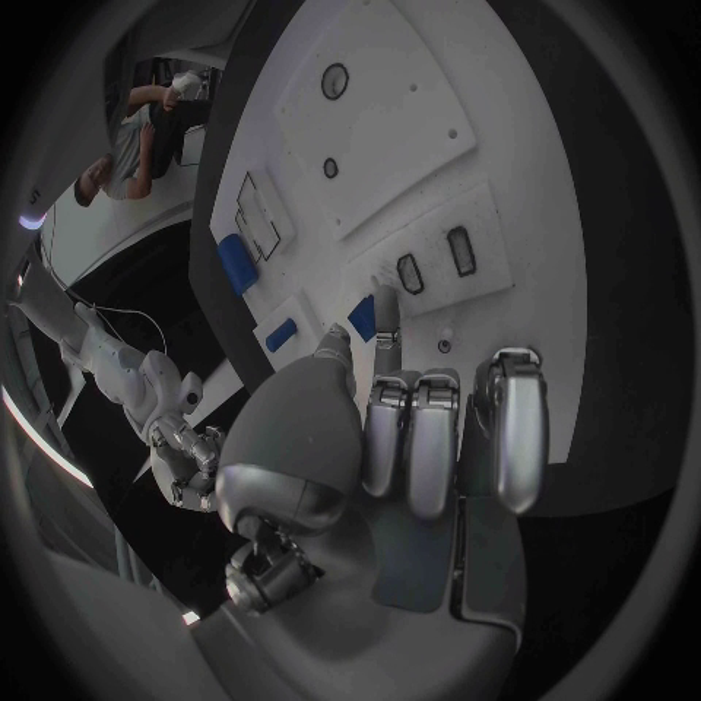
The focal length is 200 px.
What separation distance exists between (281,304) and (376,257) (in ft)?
0.503

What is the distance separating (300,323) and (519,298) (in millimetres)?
200

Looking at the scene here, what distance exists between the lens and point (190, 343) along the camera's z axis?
113.8 cm

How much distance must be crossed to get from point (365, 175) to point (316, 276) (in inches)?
3.75

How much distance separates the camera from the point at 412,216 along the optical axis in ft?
0.375

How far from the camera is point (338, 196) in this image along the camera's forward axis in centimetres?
12.7

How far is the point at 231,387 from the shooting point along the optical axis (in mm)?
1342

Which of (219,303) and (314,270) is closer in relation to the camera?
(314,270)

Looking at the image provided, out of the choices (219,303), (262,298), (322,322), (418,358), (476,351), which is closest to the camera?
(476,351)

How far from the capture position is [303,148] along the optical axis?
0.119 m

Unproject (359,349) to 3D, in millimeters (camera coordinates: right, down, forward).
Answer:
(8, 0, 200)

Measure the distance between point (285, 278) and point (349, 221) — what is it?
111 millimetres

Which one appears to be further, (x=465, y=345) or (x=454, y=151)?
(x=465, y=345)

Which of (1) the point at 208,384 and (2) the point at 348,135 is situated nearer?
(2) the point at 348,135

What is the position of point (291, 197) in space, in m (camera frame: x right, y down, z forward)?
(-0.056, -0.112, 0.158)

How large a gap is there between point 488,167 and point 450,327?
8.8 centimetres

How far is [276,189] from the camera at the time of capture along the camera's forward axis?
6.31 inches

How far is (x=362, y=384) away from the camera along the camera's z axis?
22.4 centimetres

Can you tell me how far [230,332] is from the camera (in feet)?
1.414

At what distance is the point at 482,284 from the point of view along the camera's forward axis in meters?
0.102

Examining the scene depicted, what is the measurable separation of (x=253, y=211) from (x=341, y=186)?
0.348 feet

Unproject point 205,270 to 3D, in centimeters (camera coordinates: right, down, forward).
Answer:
(-34.0, -14.7, 37.3)

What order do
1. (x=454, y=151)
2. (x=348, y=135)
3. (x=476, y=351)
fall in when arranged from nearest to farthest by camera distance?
(x=454, y=151) → (x=348, y=135) → (x=476, y=351)
